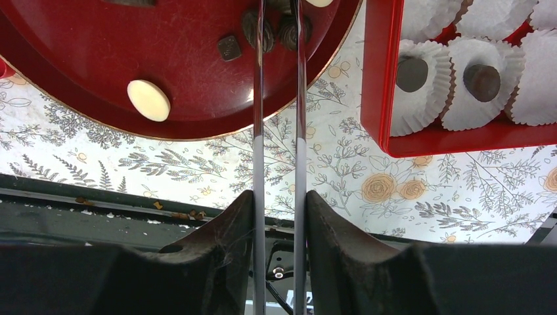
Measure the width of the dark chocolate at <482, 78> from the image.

Probably around 3.0 cm.

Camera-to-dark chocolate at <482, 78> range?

About 24.7 cm from the camera.

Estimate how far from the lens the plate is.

Around 23.4 cm.

